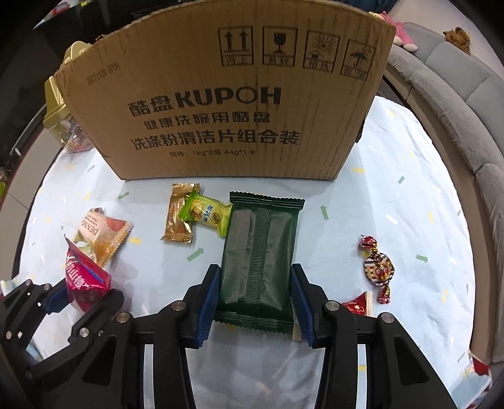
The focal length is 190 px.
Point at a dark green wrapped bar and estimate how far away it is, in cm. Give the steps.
Pixel: (260, 252)
Endpoints: (222, 258), (291, 266)
Apparent span = sqrt((291 - 222)**2 + (266 - 258)**2) = 69 px
True span ~ 4.3 cm
Distance = focal length * true span / apparent span = 190 * 4.3 / 69 = 11.8 cm
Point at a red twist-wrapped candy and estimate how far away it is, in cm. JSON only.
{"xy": [378, 267], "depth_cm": 12.4}
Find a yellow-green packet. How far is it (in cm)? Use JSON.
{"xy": [206, 214], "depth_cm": 14.9}
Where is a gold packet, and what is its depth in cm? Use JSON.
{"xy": [180, 217], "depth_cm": 15.1}
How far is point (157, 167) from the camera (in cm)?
16.3
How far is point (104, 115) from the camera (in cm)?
9.8
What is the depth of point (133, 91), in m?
0.086
